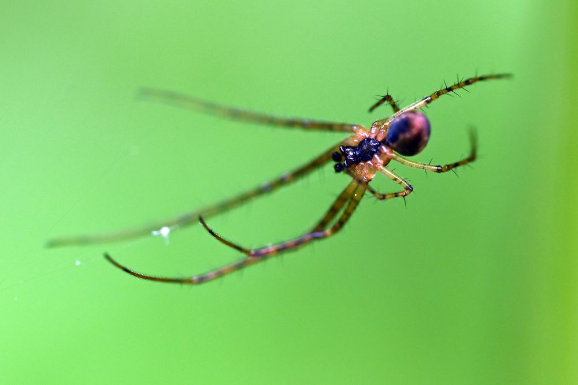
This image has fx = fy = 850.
1. How far into the scene is the point at column 466, row 233, counting from the camera? (Unit: centimetres) No need to be exact. Leave out the unit.
7
2. How far into the scene is the long-jawed orb weaver spider at pixel column 345, row 157, counting from the camera? (Unit: centimetres) No need to be exact. Leave out the unit.
5
3. How far into the scene is the point at column 423, row 191, counting from the camera? (Unit: centimetres) No need to be exact. Leave out the unit.
7
4. How far into the scene is the point at column 434, row 55, counting from the camera? (Unit: centimetres) No need to be exact. Leave out the unit.
7
5. How far into the scene is the point at column 8, row 191, counting from the camera? (Unit: centimetres) No need to be exact. Leave out the unit.
7
6. The long-jawed orb weaver spider at pixel column 345, row 157 and the point at column 423, row 191: distance? (Unit: centimetres) No need to be exact. Leave out the unit.
2
